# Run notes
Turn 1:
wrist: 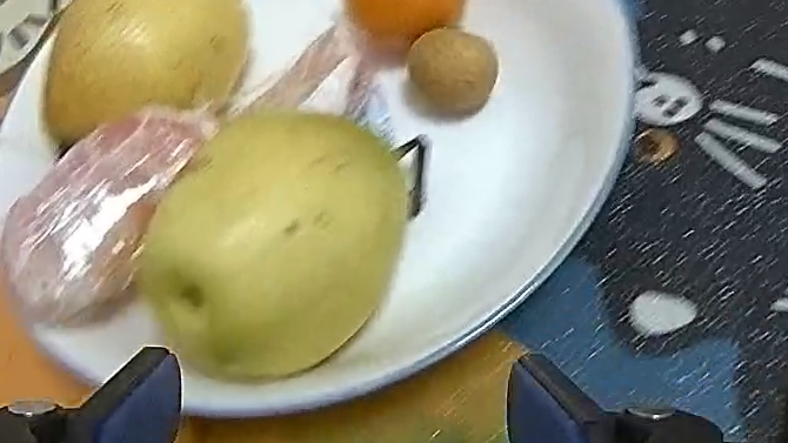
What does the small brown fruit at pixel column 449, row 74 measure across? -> Approximately 2.9 centimetres
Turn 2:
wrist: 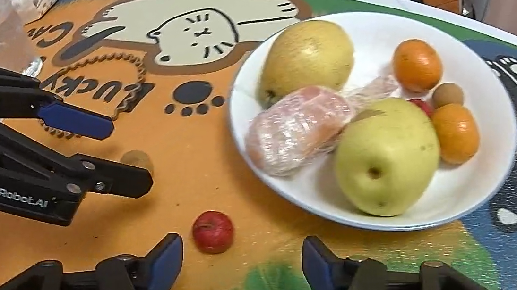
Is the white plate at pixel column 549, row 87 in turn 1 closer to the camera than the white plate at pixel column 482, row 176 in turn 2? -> No
